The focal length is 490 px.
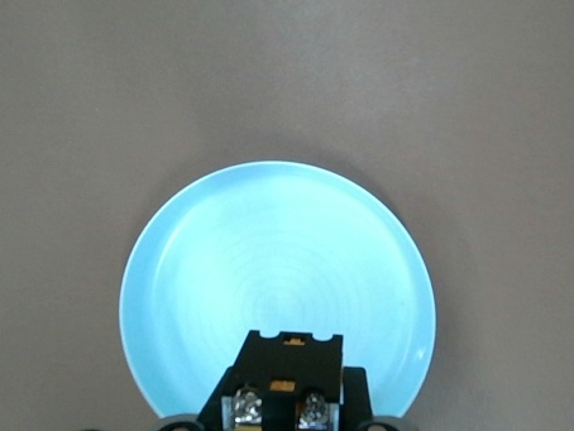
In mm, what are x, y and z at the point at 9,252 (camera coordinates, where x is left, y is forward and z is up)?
(177, 325, -24)

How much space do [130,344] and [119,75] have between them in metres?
0.164

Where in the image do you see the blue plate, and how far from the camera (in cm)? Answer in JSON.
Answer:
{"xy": [274, 285], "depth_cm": 30.0}

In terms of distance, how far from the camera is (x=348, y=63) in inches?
11.38

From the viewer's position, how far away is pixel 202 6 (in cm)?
29.8

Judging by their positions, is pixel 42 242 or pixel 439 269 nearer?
pixel 439 269

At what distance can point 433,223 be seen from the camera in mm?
289

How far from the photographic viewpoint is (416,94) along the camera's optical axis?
11.21 inches

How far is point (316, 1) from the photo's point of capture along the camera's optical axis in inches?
11.37

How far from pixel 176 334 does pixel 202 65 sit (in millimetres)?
166

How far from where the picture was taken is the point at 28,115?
31.7 centimetres

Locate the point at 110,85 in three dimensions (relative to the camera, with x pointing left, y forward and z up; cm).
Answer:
(10.7, 30.9, 8.0)

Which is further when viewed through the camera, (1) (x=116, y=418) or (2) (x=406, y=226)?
(1) (x=116, y=418)

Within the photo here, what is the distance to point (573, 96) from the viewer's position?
0.273m

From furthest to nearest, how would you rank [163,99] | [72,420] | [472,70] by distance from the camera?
1. [72,420]
2. [163,99]
3. [472,70]

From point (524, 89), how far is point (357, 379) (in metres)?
0.213

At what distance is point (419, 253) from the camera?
27.5 cm

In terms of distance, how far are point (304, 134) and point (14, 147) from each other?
18.3 centimetres

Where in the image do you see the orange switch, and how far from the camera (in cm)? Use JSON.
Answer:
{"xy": [285, 383], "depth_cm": 12.6}
